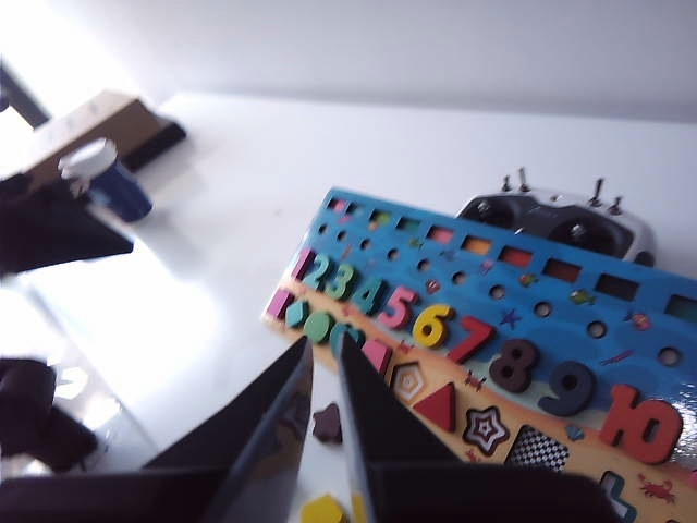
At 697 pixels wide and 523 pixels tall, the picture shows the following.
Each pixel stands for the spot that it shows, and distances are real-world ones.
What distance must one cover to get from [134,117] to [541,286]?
97.0 centimetres

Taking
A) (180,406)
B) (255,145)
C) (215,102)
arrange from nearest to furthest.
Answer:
(180,406) < (255,145) < (215,102)

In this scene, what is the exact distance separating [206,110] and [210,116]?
49 mm

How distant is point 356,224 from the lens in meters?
0.51

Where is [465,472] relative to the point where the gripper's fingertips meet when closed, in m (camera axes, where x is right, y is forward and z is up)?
(0.022, -0.076, -0.002)

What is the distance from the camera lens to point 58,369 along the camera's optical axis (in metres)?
0.65

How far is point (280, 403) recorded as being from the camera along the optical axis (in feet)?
0.34

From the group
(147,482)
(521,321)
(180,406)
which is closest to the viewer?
(147,482)

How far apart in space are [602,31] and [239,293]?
0.49 m

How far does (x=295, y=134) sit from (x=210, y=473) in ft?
2.83

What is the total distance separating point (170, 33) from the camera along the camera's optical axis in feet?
3.62

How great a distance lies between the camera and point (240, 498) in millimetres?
84

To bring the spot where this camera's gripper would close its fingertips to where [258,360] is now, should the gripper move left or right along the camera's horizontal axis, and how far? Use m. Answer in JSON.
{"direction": "left", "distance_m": 0.091}

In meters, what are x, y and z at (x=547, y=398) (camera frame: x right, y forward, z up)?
(0.127, 0.330, -0.091)

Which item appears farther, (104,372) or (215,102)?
(215,102)

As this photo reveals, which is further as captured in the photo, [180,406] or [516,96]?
[516,96]

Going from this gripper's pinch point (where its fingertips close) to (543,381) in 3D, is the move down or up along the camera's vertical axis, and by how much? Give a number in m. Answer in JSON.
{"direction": "down", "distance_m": 0.058}

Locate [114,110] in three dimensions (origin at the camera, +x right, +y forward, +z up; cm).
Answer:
(-49.8, 103.1, 31.2)

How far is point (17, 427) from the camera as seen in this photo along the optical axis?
46.2 cm

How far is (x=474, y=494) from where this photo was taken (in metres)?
0.06

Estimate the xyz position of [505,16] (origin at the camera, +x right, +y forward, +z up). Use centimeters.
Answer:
(17.1, 56.8, 27.9)

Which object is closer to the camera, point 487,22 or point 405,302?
point 405,302

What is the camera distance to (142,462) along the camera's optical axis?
479 millimetres

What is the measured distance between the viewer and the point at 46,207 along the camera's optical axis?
37.5 centimetres

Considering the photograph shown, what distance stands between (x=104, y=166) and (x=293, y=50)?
369mm

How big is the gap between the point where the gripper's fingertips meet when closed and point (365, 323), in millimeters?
317

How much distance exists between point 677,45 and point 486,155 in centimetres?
21.9
